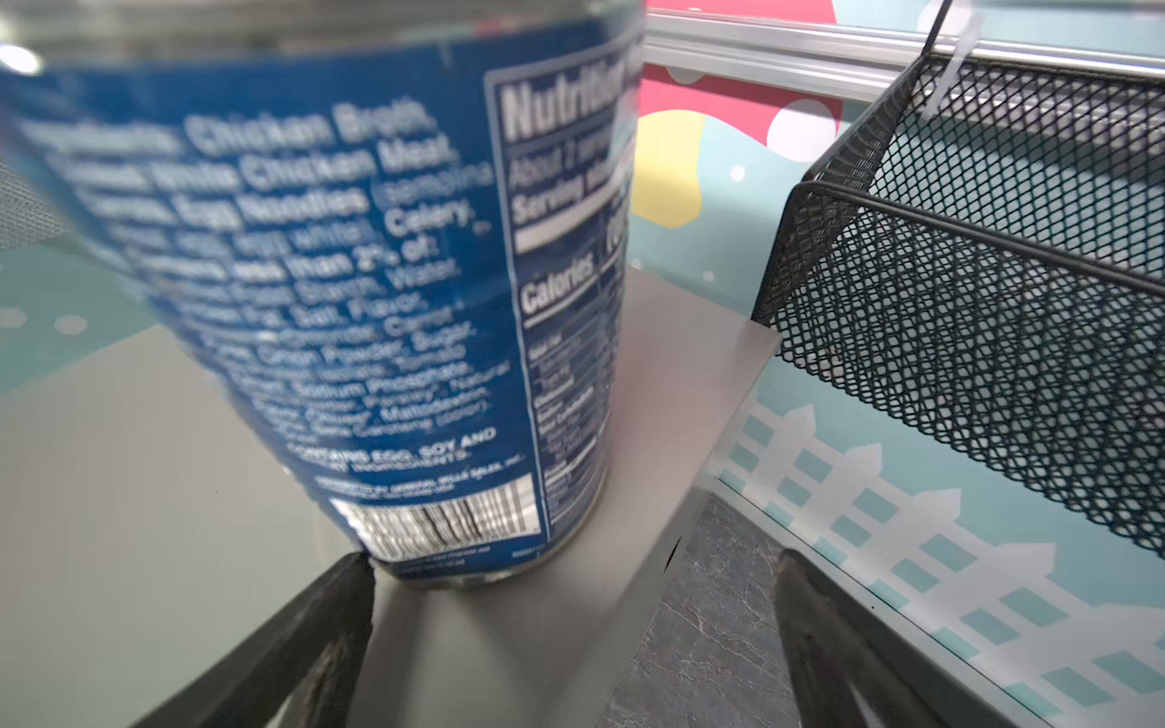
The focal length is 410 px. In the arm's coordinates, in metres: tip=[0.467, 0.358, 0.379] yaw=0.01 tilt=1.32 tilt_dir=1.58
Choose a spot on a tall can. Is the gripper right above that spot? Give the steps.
Tall can: at (346, 180)
Spot straight below the gripper: (567, 602)
Offset right in the picture ≈ -0.023 m
Offset up in the picture ≈ 0.001 m
Picture right, in the arm's axes = (cos(yaw), sin(yaw)) = (cos(0.01), sin(0.01)) = (1.000, 0.010)
Picture up, in the arm's axes = (-sin(yaw), cos(yaw)) = (-0.010, 1.000)
Move = offset right · picture right + offset up · picture up = -0.023 · (1.000, 0.010) + 0.001 · (-0.010, 1.000) = (-0.023, 0.001) m
Target = tip + move = (0.467, 0.358) + (-0.023, 0.001) = (0.444, 0.359) m
Distance to move = √((-0.023)² + 0.001²) = 0.023 m
Lined up (within 0.02 m)? 0.023 ≥ 0.02, so no
